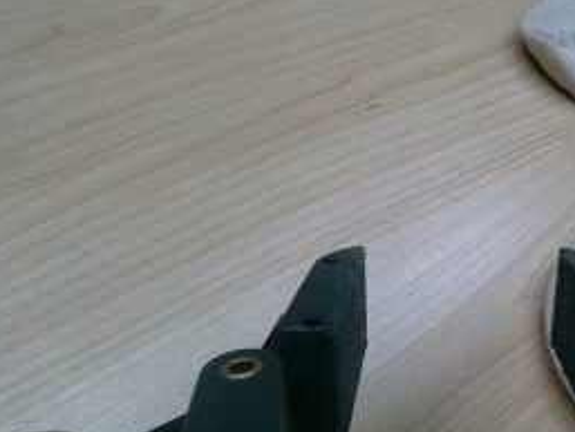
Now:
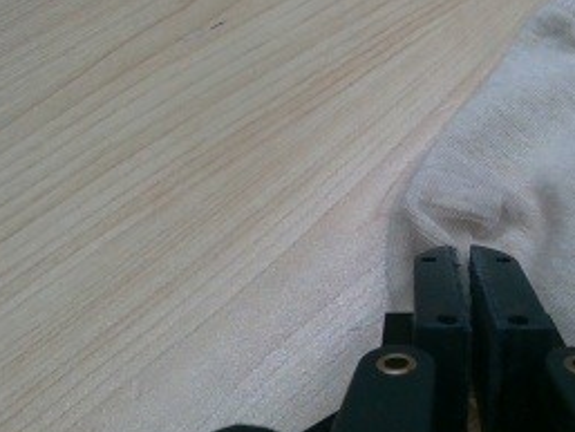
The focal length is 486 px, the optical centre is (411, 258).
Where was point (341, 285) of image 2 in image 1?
[501, 349]
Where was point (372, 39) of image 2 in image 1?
[505, 147]
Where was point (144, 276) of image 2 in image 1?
hidden
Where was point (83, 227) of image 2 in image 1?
[266, 260]
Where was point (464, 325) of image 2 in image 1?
on the gripper
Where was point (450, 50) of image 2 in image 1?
[569, 170]
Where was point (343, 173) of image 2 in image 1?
[493, 255]
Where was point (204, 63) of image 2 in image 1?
[364, 137]
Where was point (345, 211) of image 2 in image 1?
[498, 287]
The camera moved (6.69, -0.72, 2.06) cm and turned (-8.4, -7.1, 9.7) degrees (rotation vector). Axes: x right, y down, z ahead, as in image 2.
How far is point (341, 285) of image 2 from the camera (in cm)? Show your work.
Same point in image 1: (501, 349)
Lens distortion: small
Corrected for the turn = (501, 349) rotated by (8.4, 7.1, -9.7) degrees = (572, 257)
Parallax in x = 572 − 341 = 231 px
Pixels from centre = 572 − 411 = 161 px
Depth = (focal length × move right − pixels from centre × move ahead) ÷ parallax = (486 × 6.69 − 161 × 2.06) ÷ 231 = (3251.34 − 331.66) ÷ 231 = 2919.68 ÷ 231 = 12.6 cm
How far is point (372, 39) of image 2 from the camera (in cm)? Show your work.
Same point in image 1: (505, 147)
Lens distortion: small
Corrected for the turn = (505, 147) rotated by (8.4, 7.1, -9.7) degrees = (547, 43)
Parallax in x = 547 − 372 = 175 px
Pixels from centre = 547 − 411 = 136 px
Depth = (focal length × move right − pixels from centre × move ahead) ÷ parallax = (486 × 6.69 − 136 × 2.06) ÷ 175 = (3251.34 − 280.16) ÷ 175 = 2971.18 ÷ 175 = 17.0 cm
